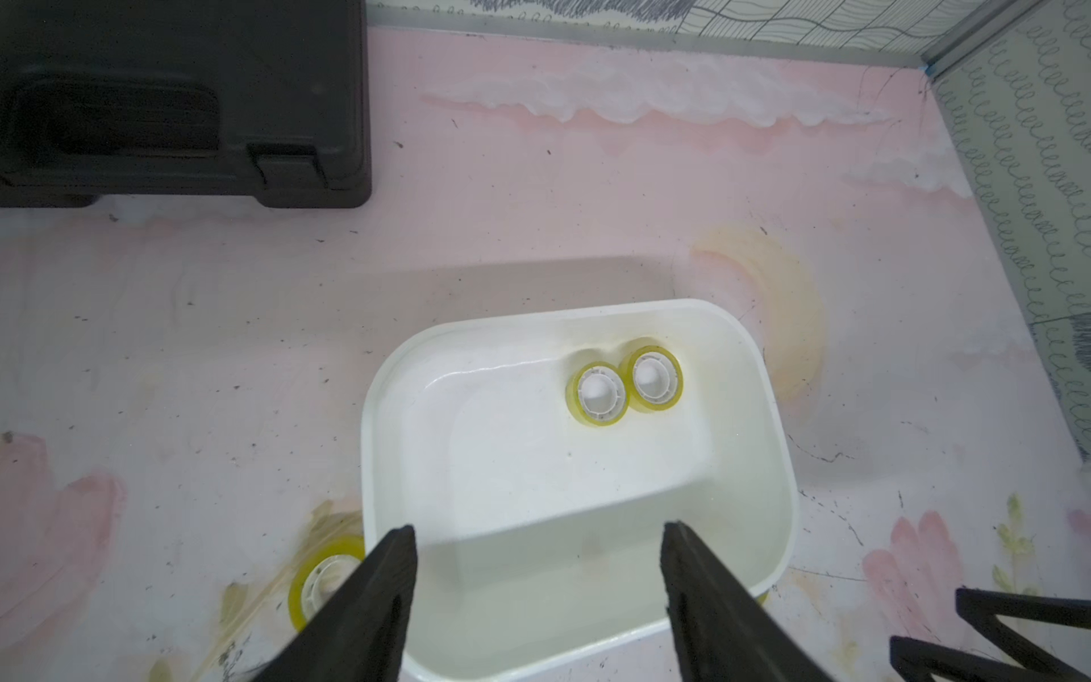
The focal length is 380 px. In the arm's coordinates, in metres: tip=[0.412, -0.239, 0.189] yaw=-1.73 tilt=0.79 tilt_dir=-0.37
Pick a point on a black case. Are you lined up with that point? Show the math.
Black case: at (157, 95)
Where the gripper would land, going straight down: (485, 492)
Offset right in the picture ≈ -0.195 m
Offset up in the picture ≈ 0.201 m
Picture right, in the arm's axes = (cos(yaw), sin(yaw)) = (cos(-1.73), sin(-1.73)) = (-0.159, -0.987)
Picture up, in the arm's axes = (-sin(yaw), cos(yaw)) = (0.987, -0.159)
Move = offset right * picture right + offset up * picture up = -0.195 * (-0.159, -0.987) + 0.201 * (0.987, -0.159) = (0.229, 0.161) m
Target = tip + move = (0.412, -0.239) + (0.229, 0.161) = (0.641, -0.078) m
Distance to move = sqrt(0.229^2 + 0.161^2) = 0.280 m
Lined up (within 0.02 m)? 0.280 >= 0.02, so no
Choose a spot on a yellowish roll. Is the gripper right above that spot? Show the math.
Yellowish roll: at (649, 367)
Where the gripper would land, going straight down: (485, 492)
Offset right in the picture ≈ 0.122 m
Offset up in the picture ≈ 0.082 m
Picture right, in the arm's axes = (cos(yaw), sin(yaw)) = (cos(-1.73), sin(-1.73)) = (-0.159, -0.987)
Picture up, in the arm's axes = (-sin(yaw), cos(yaw)) = (0.987, -0.159)
Move = offset right * picture right + offset up * picture up = 0.122 * (-0.159, -0.987) + 0.082 * (0.987, -0.159) = (0.062, -0.133) m
Target = tip + move = (0.412, -0.239) + (0.062, -0.133) = (0.474, -0.372) m
Distance to move = sqrt(0.062^2 + (-0.133)^2) = 0.147 m
Lined up (within 0.02 m)? 0.147 >= 0.02, so no
